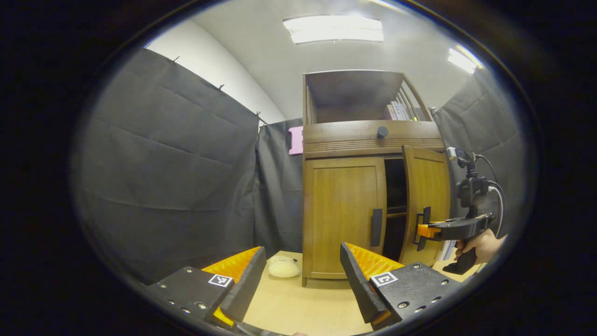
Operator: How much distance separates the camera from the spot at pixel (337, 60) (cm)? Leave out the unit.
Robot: 55.6
